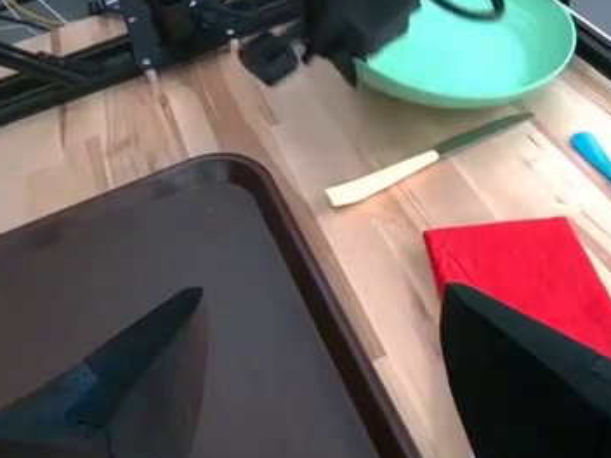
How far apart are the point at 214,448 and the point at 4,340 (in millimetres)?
215

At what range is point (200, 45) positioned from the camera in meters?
0.672

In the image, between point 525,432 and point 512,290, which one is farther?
point 512,290

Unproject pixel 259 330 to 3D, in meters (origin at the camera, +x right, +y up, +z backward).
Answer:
(-0.036, -0.078, -0.440)

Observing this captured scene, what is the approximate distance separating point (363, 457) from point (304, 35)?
0.329 meters

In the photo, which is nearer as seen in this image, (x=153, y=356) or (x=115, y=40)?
(x=153, y=356)

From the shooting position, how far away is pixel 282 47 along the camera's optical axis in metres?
0.471

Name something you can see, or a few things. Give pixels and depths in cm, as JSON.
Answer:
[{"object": "tray", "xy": [51, 351], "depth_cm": 45.4}]

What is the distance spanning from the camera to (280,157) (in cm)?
55.8

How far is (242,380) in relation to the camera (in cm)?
41.7

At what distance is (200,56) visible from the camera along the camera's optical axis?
26.99 inches

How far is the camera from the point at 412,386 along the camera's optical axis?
401mm

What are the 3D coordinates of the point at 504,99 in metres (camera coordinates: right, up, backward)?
(0.177, 0.116, -0.516)

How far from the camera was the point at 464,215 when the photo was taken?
0.484 metres

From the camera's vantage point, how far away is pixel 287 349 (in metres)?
0.427

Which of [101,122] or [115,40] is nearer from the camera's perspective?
[101,122]

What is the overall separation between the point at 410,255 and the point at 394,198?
62 millimetres

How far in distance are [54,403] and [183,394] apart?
0.025 meters
